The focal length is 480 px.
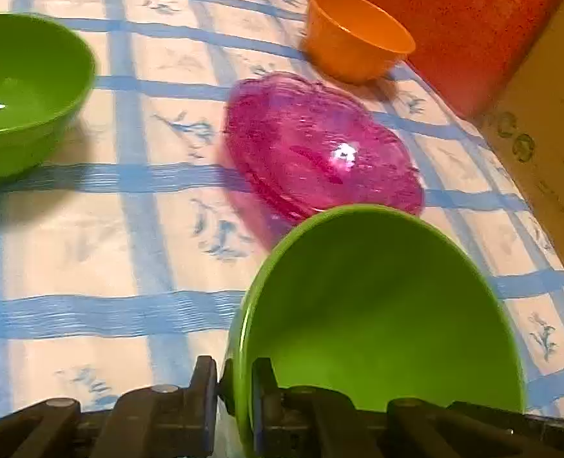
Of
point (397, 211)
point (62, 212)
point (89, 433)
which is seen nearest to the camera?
point (89, 433)

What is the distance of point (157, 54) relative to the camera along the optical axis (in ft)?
1.533

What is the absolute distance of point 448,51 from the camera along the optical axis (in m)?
0.662

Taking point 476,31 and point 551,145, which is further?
point 476,31

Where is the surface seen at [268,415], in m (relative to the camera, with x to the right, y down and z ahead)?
(-0.003, 0.041, 0.101)

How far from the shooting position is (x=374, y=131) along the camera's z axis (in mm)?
452

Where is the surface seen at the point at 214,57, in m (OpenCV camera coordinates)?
(-0.072, -0.190, 0.505)

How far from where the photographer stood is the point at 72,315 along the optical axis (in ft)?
0.874

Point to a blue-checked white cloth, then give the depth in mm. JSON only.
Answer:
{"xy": [24, 256], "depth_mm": 275}

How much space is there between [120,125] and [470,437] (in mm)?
368

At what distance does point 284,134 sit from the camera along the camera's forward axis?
17.28 inches

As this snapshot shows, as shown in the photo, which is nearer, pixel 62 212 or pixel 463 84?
pixel 62 212

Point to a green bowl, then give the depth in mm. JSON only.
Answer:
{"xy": [378, 319], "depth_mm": 228}

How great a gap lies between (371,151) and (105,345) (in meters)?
0.302

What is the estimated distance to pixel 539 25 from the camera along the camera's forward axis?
0.557 m

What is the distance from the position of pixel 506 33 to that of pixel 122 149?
1.769 ft

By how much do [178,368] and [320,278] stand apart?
0.118 meters

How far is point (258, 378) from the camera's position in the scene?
0.126m

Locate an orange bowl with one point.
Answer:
[357,33]

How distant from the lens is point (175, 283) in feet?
1.023
